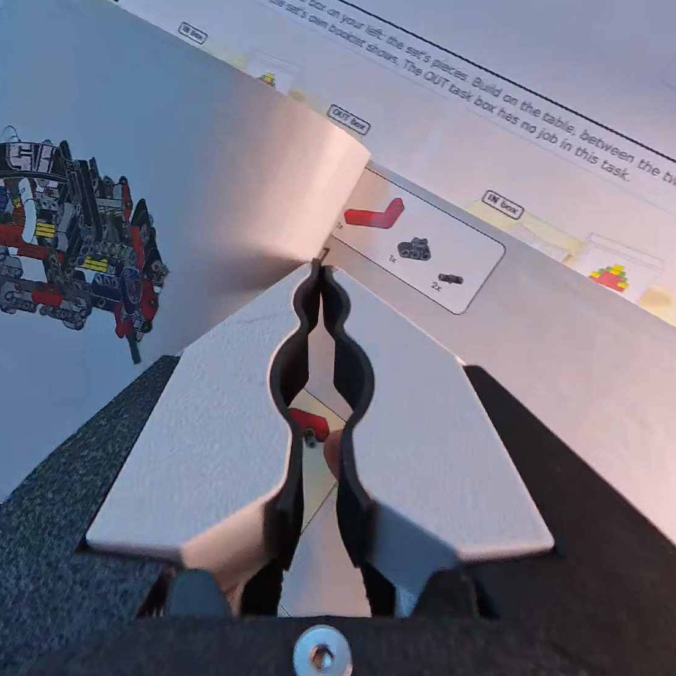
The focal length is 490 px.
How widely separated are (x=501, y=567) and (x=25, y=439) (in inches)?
7.09

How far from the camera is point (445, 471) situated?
7.5cm

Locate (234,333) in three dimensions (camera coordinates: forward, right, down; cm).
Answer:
(10.2, -2.2, -0.1)

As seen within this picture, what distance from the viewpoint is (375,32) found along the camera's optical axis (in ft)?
0.531

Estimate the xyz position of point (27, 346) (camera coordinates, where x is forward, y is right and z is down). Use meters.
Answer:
(0.180, -0.116, 0.002)

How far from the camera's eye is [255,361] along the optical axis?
0.095 metres

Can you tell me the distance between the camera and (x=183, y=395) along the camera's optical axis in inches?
3.44

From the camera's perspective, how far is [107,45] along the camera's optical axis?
0.527 feet

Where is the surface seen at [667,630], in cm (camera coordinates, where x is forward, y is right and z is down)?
(5.9, 3.7, 3.3)

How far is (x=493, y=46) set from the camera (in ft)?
0.505

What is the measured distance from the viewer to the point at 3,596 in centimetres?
5.9

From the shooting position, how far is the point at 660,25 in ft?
0.474

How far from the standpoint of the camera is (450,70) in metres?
0.156
